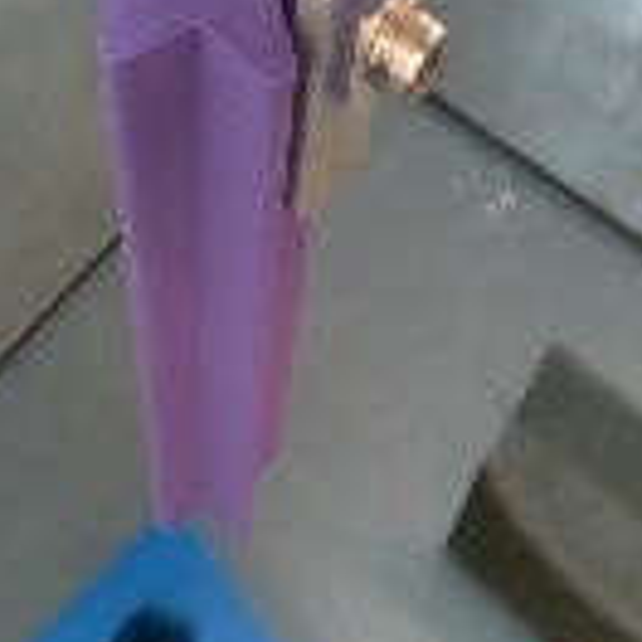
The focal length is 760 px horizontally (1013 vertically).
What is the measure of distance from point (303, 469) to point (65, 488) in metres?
0.136

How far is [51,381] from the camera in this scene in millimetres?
448

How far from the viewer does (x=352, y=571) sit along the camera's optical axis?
1.382 ft

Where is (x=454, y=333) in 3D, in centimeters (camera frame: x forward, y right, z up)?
(49.7, 8.2, -0.5)

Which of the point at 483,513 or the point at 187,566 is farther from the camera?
the point at 483,513

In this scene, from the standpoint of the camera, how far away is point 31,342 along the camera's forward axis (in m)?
0.457

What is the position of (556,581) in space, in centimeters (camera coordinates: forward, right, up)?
(38.2, 10.8, -9.0)

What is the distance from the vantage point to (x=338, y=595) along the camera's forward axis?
41.4 centimetres

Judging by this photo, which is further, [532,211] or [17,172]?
[532,211]

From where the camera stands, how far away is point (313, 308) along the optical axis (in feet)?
1.616

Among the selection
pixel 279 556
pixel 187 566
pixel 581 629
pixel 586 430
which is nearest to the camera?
pixel 187 566

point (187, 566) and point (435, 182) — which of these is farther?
point (435, 182)

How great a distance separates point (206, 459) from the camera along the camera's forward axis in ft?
0.676

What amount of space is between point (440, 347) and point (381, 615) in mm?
136

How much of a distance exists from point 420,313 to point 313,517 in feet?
0.423

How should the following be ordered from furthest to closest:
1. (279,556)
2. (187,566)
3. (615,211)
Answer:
1. (615,211)
2. (279,556)
3. (187,566)

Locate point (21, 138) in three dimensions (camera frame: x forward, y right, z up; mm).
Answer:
(446, -184, 84)

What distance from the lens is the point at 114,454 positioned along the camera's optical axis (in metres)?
0.433

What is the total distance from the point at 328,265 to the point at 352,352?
5.3cm

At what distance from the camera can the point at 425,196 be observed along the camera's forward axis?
54.6 centimetres

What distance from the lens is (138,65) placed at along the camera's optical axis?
116 millimetres

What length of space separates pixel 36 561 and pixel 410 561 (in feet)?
0.662

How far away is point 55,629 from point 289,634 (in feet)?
0.398
